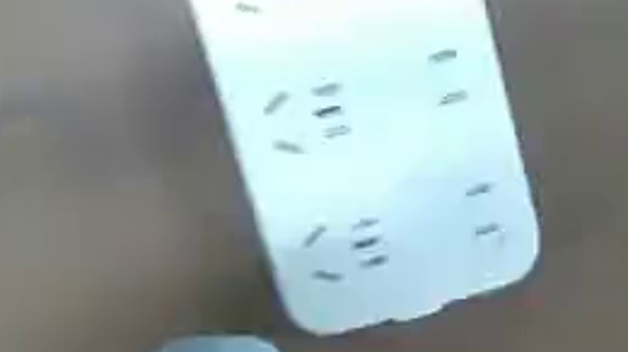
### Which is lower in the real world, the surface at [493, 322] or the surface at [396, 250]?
It's the surface at [493, 322].

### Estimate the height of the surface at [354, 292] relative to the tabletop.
Its height is 2.4 cm.

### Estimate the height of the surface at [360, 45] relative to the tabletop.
It's 2.3 cm up.

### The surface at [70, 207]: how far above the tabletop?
Its height is 0.0 cm.

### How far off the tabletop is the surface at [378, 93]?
It's 2.4 cm up.

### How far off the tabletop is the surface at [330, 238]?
Its height is 2.4 cm.

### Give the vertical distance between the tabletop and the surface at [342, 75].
It's 2.4 cm up.

